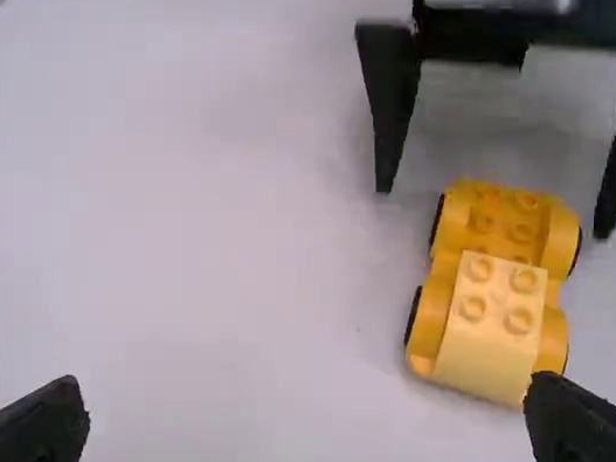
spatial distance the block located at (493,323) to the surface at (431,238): 62 mm
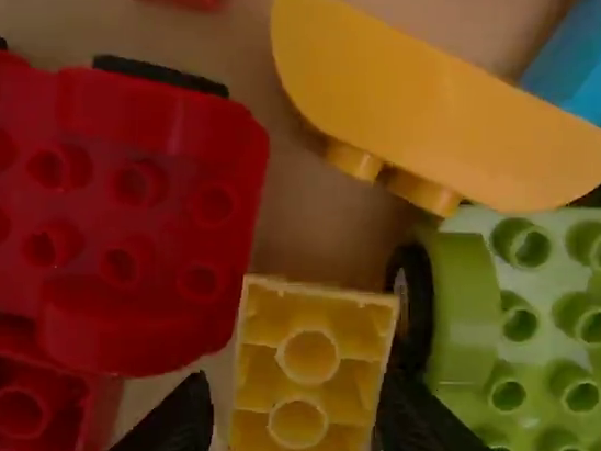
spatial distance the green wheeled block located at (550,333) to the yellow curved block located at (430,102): 56 mm
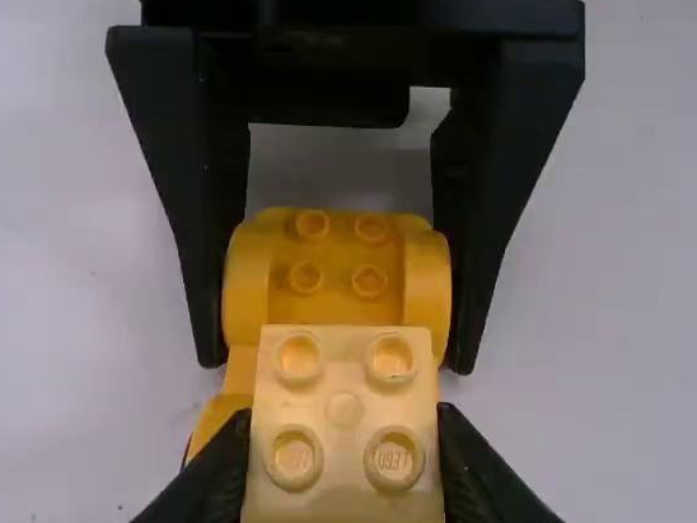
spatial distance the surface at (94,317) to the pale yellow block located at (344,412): 99 mm
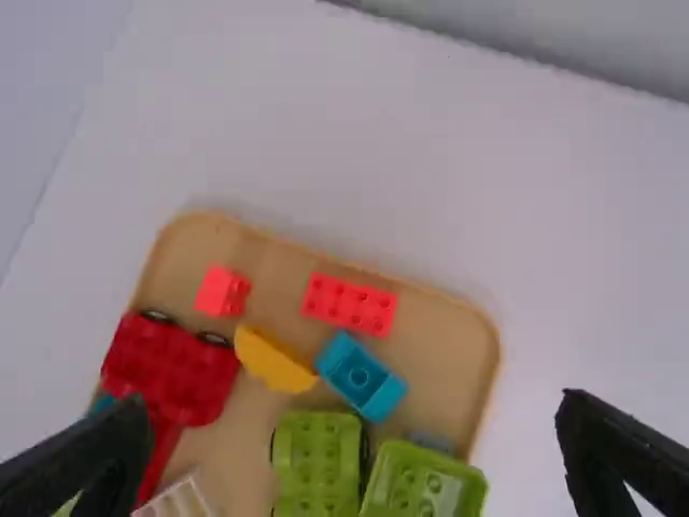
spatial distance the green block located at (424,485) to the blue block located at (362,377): 75 mm
